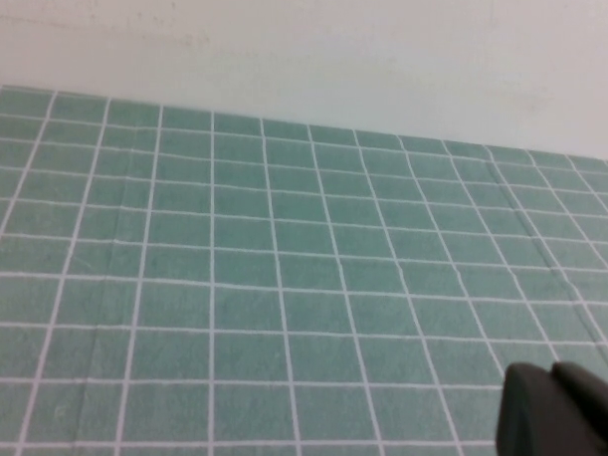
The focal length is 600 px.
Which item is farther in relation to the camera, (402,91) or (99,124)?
(402,91)

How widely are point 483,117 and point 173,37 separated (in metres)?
0.341

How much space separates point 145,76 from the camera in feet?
1.973

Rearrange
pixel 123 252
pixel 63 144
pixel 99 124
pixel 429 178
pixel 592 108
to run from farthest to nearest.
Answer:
pixel 592 108 → pixel 429 178 → pixel 99 124 → pixel 63 144 → pixel 123 252

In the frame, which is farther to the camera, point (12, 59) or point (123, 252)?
point (12, 59)

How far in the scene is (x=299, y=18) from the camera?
58.1 cm

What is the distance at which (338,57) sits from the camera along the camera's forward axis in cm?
61.0

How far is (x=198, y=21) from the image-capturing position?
57.3 cm

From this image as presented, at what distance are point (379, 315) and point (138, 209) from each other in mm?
209

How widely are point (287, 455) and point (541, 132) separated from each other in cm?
51.0

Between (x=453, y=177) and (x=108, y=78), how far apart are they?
0.360 m

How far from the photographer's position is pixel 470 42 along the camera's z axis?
61.6cm

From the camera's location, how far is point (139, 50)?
23.02 inches

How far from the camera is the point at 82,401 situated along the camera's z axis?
343mm

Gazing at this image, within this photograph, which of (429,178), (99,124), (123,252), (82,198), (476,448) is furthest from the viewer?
(429,178)

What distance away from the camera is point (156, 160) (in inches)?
21.36

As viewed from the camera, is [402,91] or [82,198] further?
[402,91]

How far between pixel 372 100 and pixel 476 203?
156 mm

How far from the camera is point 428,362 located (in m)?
0.421

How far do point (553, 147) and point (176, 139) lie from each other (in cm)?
43.4

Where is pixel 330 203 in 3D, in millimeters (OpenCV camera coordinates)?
(24, -22, 548)

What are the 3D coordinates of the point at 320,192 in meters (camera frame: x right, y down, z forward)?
(0.016, -0.033, 0.557)

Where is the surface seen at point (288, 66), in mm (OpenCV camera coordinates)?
(-16, -163, 611)
